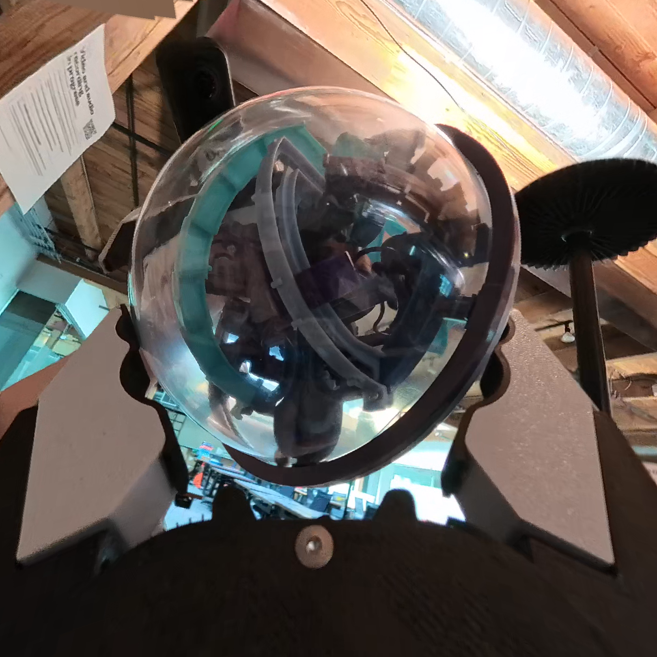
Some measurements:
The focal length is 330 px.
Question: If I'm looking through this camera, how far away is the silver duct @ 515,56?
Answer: 124.5 cm.

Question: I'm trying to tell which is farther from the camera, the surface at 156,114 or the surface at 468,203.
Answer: The surface at 156,114.

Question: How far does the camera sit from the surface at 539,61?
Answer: 125.0 cm.

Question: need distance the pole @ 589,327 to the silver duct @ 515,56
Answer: 111.9 cm.

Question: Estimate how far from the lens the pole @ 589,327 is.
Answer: 81.2 cm.

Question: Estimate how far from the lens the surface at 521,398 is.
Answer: 8.3 cm.

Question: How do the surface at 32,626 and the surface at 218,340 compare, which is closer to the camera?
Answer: The surface at 32,626.

